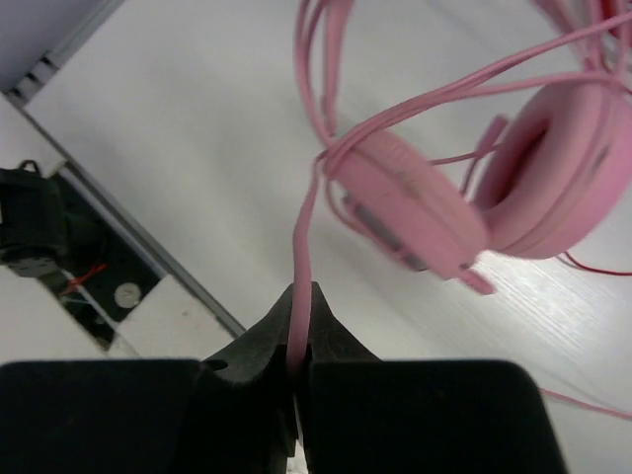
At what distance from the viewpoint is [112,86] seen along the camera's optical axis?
49.7 centimetres

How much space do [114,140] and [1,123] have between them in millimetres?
162

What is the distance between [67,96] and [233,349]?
22.07 inches

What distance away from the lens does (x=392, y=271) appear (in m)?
0.416

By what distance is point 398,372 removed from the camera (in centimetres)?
3.3

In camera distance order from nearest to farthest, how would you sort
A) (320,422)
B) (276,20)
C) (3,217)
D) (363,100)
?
1. (320,422)
2. (3,217)
3. (363,100)
4. (276,20)

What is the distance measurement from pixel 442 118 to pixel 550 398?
0.309m

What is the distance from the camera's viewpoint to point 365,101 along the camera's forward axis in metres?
0.450

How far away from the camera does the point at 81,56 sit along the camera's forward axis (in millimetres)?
510

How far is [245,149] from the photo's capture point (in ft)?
1.508

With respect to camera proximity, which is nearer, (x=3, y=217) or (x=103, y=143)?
(x=3, y=217)

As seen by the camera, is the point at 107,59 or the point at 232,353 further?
the point at 107,59

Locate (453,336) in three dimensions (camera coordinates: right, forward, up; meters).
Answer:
(0.139, 0.398, -0.098)

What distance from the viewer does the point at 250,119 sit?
0.465m

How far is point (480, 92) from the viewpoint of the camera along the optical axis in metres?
0.407

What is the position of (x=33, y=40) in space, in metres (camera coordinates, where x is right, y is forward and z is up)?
(-0.389, 0.527, 0.272)

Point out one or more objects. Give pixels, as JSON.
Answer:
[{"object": "thin pink cable", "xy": [302, 247]}]

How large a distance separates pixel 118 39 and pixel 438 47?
16.11 inches
